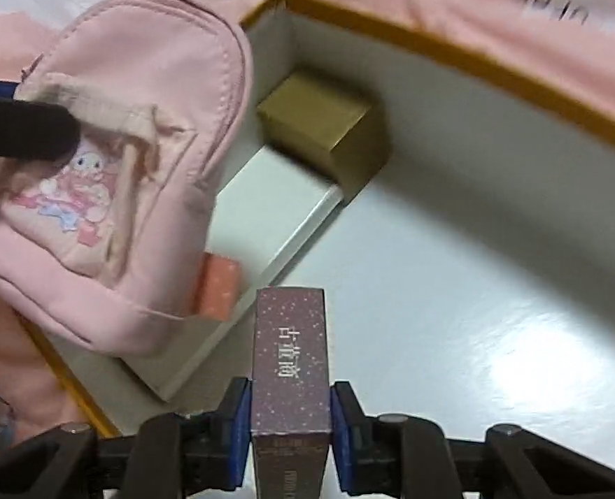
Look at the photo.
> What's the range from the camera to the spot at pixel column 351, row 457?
93 mm
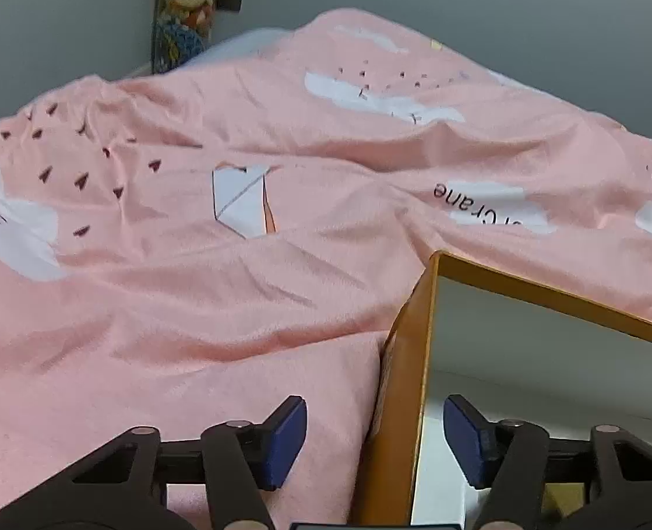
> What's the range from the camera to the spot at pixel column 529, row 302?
232 mm
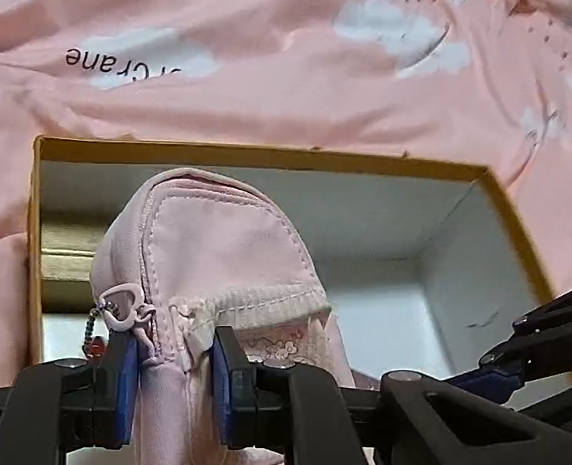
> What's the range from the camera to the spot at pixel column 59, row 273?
285 mm
